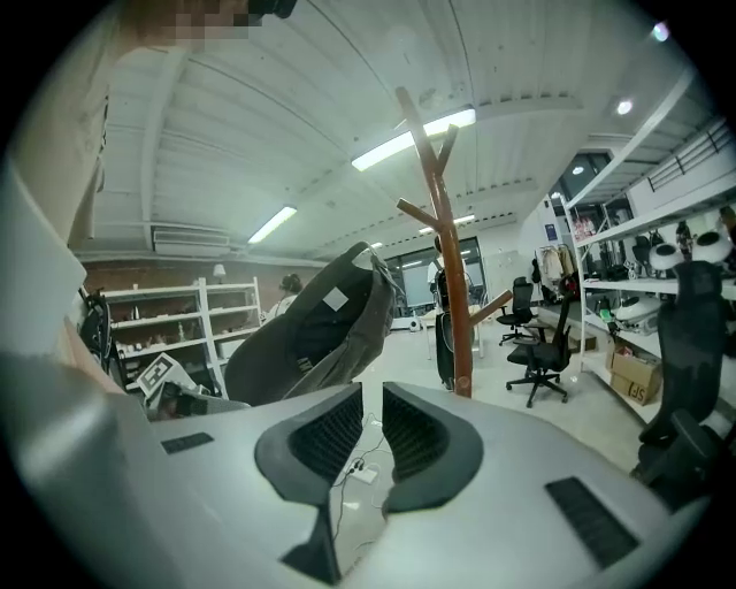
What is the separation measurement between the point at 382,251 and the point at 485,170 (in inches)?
152.99

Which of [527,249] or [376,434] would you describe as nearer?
[376,434]

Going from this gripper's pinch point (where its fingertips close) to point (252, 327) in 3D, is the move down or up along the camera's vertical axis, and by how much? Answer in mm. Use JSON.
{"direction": "down", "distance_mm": 538}

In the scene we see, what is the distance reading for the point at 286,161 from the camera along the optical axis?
154.5 cm

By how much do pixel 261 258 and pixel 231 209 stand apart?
1.514m

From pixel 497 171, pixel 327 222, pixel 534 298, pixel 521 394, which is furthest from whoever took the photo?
pixel 534 298

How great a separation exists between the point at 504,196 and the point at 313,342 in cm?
405.5

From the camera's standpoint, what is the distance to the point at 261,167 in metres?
1.504

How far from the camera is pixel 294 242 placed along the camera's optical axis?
3932mm

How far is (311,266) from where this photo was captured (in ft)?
15.742

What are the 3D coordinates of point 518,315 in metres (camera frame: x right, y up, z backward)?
(2.601, -0.321, -2.580)

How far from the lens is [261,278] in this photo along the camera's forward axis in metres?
3.627

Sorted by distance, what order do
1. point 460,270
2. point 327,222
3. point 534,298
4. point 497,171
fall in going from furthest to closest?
point 534,298 > point 327,222 > point 497,171 > point 460,270

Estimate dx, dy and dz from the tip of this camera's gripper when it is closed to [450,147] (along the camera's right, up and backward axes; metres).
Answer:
(0.136, 0.305, -0.116)

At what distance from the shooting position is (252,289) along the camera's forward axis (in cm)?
320.9

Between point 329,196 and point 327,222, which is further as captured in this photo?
point 327,222

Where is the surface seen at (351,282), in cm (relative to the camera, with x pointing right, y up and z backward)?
(-3.0, 2.1, -23.0)

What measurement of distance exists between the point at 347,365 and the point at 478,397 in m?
2.078

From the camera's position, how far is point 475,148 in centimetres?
162.5

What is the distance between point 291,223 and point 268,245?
1.210 m

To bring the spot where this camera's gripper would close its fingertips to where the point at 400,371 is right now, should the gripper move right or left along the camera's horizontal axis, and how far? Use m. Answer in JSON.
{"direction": "right", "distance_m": 0.457}

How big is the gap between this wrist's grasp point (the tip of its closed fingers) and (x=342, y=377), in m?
0.078

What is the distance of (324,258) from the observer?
4.957 m

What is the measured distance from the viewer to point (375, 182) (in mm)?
2286

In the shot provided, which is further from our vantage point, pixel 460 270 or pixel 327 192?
pixel 327 192

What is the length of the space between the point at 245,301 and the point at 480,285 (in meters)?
6.140

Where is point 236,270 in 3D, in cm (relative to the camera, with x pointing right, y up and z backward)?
(-294.7, 58.1, -313.7)
